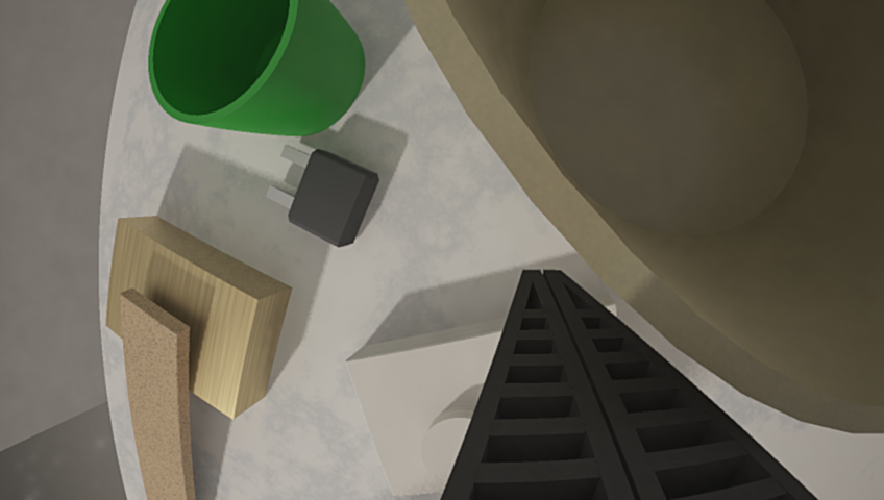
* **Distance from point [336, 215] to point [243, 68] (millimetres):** 98 mm
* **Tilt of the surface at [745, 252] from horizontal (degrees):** 83 degrees
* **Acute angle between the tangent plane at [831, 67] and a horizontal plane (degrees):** 83 degrees
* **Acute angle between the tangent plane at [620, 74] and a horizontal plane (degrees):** 0 degrees
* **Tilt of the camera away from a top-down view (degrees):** 13 degrees
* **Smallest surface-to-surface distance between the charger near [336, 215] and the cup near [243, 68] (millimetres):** 4 mm
